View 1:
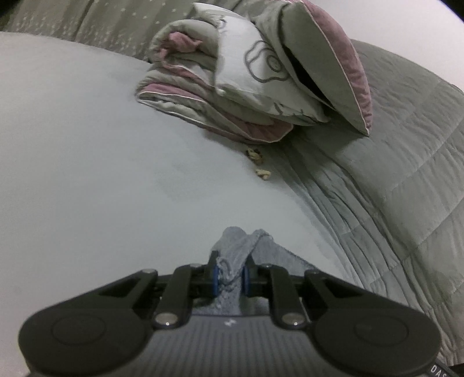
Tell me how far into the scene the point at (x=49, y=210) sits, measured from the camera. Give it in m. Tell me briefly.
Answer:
Somewhere near 0.155 m.
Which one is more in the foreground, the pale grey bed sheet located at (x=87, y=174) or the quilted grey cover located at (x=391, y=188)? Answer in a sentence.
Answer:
The pale grey bed sheet is nearer the lens.
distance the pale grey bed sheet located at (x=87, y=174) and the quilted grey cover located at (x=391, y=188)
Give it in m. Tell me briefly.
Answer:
Best guess: 0.557 m.
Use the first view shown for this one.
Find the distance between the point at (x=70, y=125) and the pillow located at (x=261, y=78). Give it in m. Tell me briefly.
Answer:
About 0.398 m.
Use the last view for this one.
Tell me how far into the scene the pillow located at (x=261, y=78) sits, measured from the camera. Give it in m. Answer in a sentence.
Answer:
The depth is 0.432 m.
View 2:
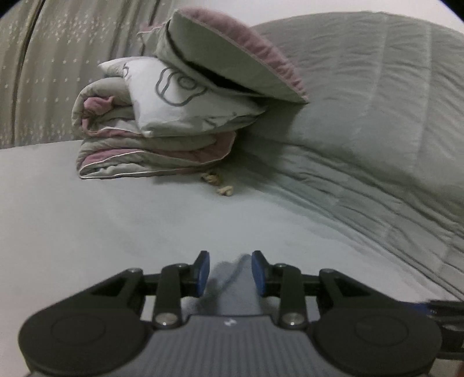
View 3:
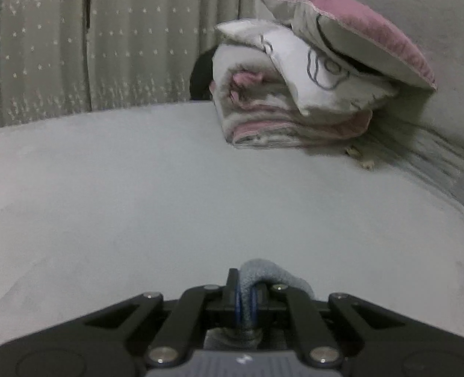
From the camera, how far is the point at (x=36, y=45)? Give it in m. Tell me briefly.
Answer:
Looks like 1.476 m.
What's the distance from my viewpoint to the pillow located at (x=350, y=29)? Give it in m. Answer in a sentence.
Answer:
It's 0.465 m away.
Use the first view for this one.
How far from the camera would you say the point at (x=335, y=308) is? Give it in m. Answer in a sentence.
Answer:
The point at (x=335, y=308) sits about 0.061 m away.
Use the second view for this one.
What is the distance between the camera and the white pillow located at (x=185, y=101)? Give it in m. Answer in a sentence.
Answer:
I'd say 0.445 m.
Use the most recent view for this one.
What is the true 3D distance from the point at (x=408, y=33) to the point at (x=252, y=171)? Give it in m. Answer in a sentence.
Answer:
The distance is about 0.698 m.
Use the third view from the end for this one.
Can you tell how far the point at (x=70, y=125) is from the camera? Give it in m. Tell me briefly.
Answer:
About 0.254 m.
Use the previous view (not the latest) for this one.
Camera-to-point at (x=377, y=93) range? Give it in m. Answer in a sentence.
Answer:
It's 0.355 m away.
